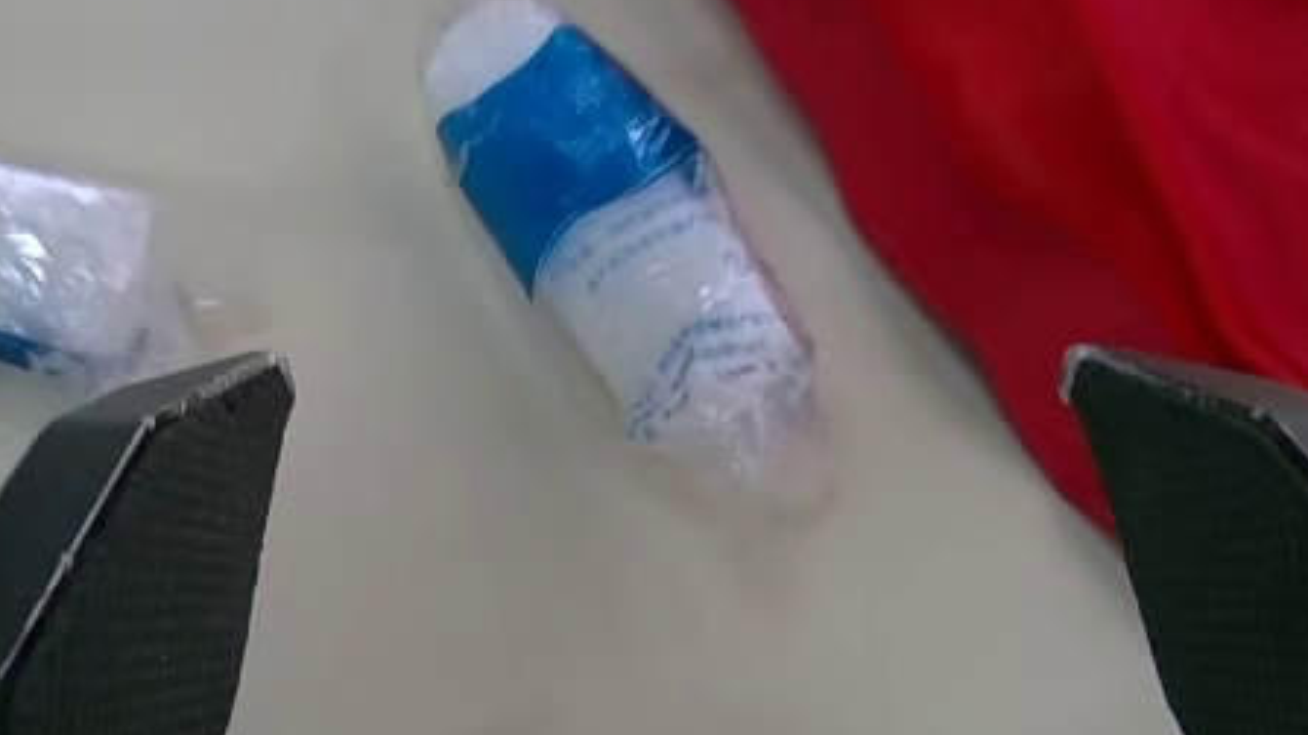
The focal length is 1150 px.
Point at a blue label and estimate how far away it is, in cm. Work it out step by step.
Position in the image: (569, 136)
Edge pixels: (478, 213), (637, 80)
Size in the image = √((637 − 478)² + (213 − 80)²) = 207 px
True size ≈ 3.5 cm
Depth = focal length × true size / size in the image = 1150 × 3.5 / 207 = 19.4 cm
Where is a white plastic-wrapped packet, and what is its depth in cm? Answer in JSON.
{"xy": [595, 194], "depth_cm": 18.1}
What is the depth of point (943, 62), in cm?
22.5
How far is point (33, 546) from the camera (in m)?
0.064
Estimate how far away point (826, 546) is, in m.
0.179
